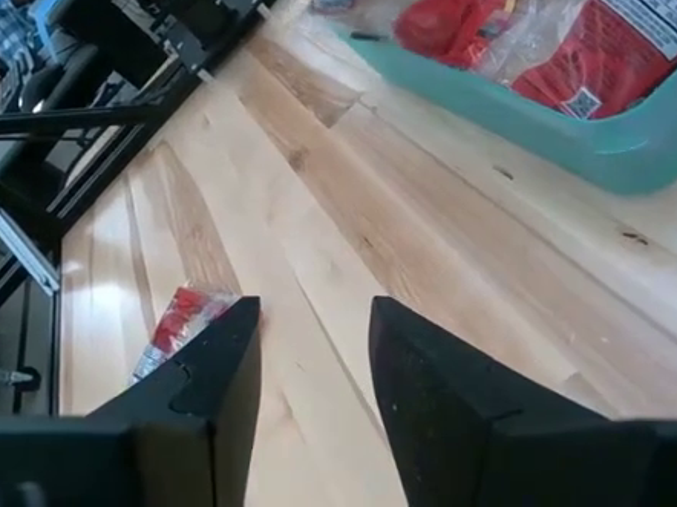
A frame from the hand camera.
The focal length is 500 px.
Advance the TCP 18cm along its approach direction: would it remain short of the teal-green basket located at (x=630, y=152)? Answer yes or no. No.
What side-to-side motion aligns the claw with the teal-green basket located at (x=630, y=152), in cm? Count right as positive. 12.8
